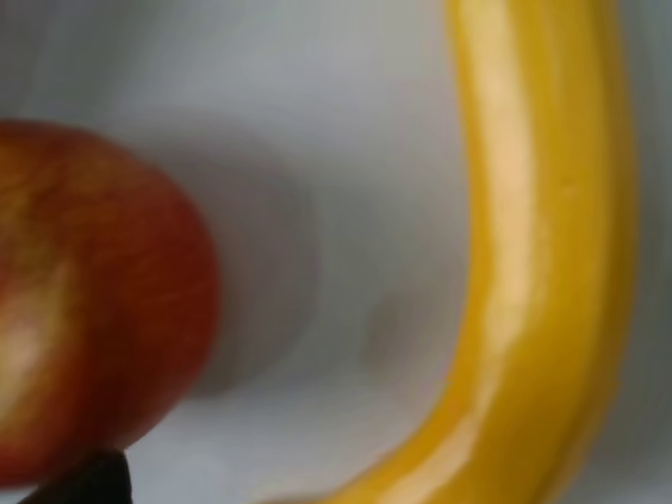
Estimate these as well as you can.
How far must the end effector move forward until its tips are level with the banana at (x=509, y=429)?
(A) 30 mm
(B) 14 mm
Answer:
A
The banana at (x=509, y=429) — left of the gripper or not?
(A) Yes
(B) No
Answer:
B
